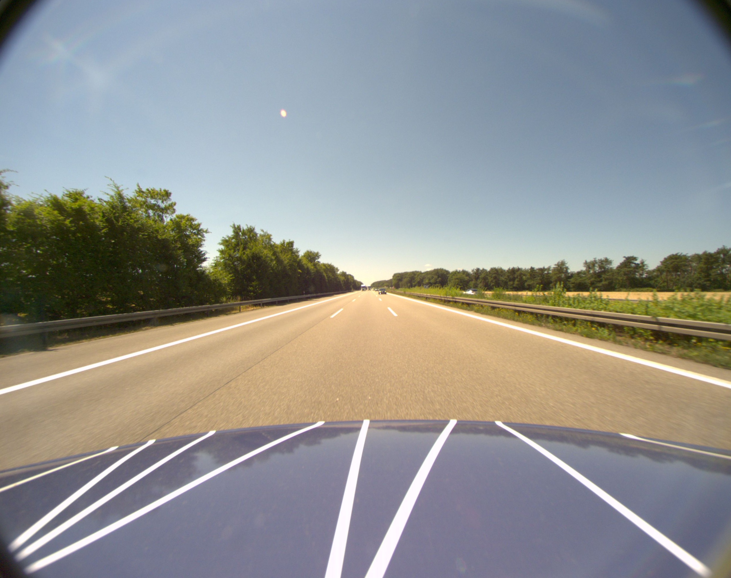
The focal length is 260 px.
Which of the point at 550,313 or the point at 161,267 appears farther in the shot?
the point at 161,267

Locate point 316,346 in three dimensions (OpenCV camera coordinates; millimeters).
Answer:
(-1484, 1585, 7495)

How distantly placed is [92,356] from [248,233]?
78.8ft

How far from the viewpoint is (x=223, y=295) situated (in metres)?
21.7

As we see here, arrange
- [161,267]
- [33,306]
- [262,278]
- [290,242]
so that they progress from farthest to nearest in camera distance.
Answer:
[290,242] > [262,278] > [161,267] > [33,306]

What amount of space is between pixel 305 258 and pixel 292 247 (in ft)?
35.6

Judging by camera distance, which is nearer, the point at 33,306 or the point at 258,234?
the point at 33,306

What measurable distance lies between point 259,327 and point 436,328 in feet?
25.4

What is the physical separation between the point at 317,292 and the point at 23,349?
46.2 meters

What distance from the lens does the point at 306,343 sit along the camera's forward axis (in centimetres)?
789

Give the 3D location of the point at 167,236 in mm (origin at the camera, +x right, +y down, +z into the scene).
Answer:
(-11809, -3303, 15202)

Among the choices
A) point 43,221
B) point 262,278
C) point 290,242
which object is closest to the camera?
point 43,221

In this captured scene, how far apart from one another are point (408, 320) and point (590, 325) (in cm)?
660

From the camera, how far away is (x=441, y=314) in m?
14.6

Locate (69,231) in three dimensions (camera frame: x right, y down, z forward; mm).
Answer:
(-11935, -2439, 10288)

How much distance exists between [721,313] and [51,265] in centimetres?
1977

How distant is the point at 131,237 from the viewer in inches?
523

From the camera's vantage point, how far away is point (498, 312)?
40.8 feet

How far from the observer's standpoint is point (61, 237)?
10.1 m

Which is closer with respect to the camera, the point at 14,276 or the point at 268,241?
the point at 14,276

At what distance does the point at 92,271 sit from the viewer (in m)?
11.3

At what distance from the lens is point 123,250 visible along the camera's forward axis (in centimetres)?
1282

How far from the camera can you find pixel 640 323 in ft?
19.9
